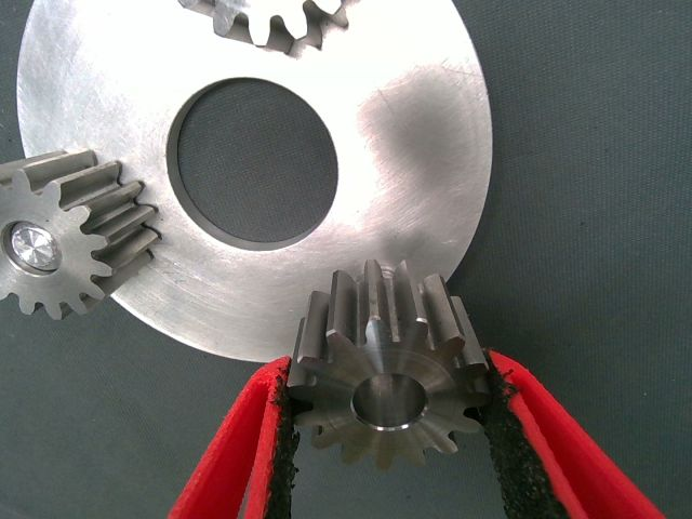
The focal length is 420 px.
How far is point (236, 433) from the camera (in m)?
0.074
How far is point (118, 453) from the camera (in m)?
0.181
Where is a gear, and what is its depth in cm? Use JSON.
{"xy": [76, 237], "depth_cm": 10.1}
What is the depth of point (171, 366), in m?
0.158
